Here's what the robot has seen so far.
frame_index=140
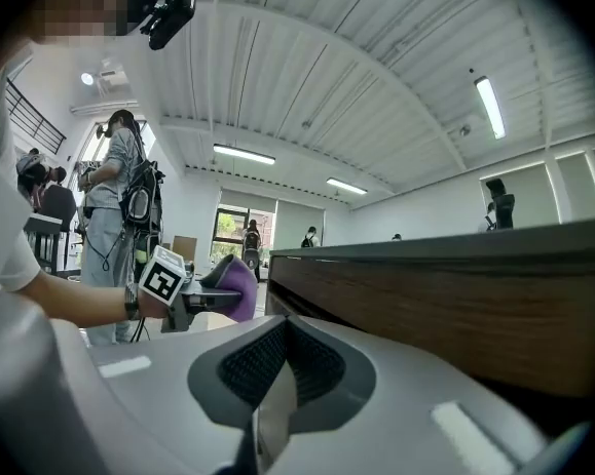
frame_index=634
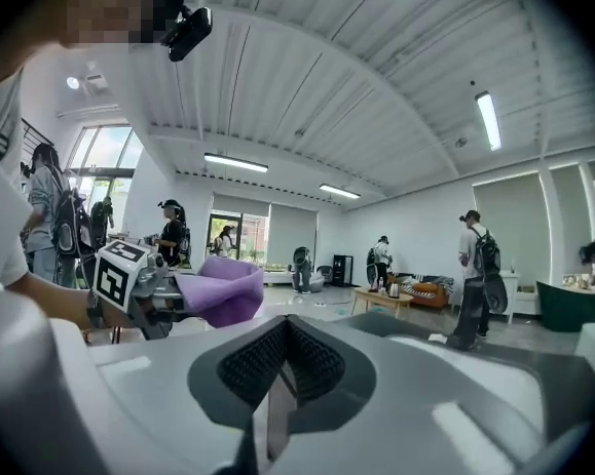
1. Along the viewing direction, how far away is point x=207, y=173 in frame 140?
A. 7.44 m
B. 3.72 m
B
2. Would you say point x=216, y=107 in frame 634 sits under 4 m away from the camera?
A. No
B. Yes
B
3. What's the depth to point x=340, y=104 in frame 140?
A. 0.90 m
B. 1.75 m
B
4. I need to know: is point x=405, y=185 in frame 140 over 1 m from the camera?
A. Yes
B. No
A
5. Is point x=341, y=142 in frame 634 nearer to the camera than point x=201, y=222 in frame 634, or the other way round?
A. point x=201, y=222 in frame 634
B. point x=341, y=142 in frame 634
B
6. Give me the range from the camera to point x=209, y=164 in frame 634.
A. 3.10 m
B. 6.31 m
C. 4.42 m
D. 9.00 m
A
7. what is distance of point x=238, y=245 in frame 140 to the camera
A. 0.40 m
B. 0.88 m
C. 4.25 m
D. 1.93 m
C
